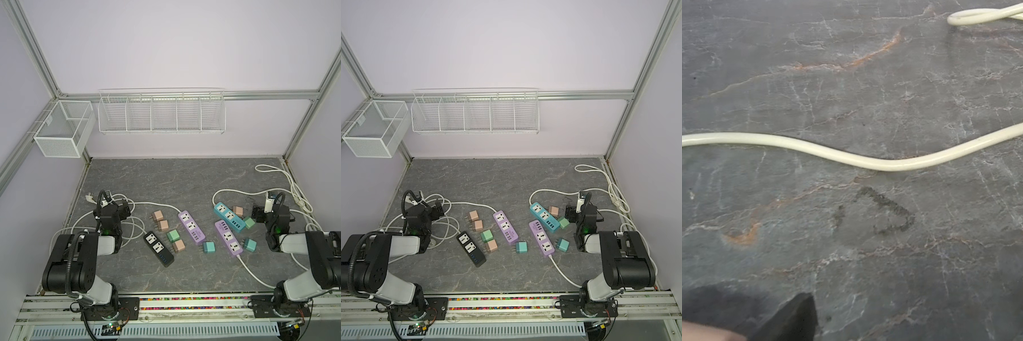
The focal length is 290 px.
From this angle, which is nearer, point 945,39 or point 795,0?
point 945,39

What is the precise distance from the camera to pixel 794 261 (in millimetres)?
181

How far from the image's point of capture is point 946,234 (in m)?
0.170

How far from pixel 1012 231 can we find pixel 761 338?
0.142 metres

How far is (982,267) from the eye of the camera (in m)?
0.155

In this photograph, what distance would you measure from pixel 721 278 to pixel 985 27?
309 millimetres

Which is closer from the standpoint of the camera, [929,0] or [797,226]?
[797,226]

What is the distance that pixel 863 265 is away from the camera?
171 mm

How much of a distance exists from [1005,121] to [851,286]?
0.160 metres

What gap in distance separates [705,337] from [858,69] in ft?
0.669

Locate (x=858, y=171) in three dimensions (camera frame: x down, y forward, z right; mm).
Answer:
(0, 206, 7)

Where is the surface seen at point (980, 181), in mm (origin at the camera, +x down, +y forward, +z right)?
(8, 184, 88)

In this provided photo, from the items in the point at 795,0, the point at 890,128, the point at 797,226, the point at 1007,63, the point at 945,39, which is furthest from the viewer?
the point at 795,0

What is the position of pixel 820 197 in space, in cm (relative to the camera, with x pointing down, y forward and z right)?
(1.6, 20.0, -1.7)

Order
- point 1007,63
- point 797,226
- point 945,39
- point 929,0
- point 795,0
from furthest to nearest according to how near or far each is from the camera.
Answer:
point 795,0 → point 929,0 → point 945,39 → point 1007,63 → point 797,226

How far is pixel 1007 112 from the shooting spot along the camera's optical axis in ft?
0.698

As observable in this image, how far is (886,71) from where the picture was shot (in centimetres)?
26.2

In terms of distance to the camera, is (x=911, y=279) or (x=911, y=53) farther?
(x=911, y=53)

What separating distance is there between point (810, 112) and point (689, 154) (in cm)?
8.3

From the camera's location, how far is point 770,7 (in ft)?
1.142

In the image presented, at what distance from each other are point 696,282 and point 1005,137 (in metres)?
0.190

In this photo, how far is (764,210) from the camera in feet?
0.665

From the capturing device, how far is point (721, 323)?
0.172 m
